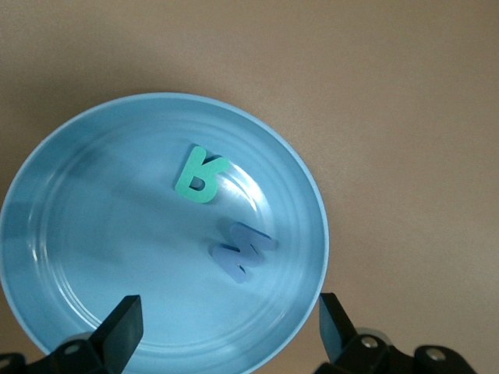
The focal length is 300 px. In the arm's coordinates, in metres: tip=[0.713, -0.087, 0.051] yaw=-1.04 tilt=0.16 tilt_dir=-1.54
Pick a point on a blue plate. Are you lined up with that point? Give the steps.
Blue plate: pixel (170, 199)
Where the gripper would land: (225, 263)
Offset right in the image ≈ -0.034 m
Offset up in the image ≈ 0.047 m
Image right, in the arm's axes = (cos(yaw), sin(yaw)) = (cos(-1.04), sin(-1.04)) = (0.506, -0.862)
Image up, in the arm's axes = (-sin(yaw), cos(yaw)) = (0.862, 0.506)
Move = offset right × image right + offset up × image up = -0.034 × (0.506, -0.862) + 0.047 × (0.862, 0.506) = (0.023, 0.053) m
Target = tip + move = (0.713, -0.087) + (0.023, 0.053) = (0.736, -0.034) m
Length of the move = √(0.023² + 0.053²) = 0.058 m
Lined up (within 0.02 m)? 0.058 ≥ 0.02, so no
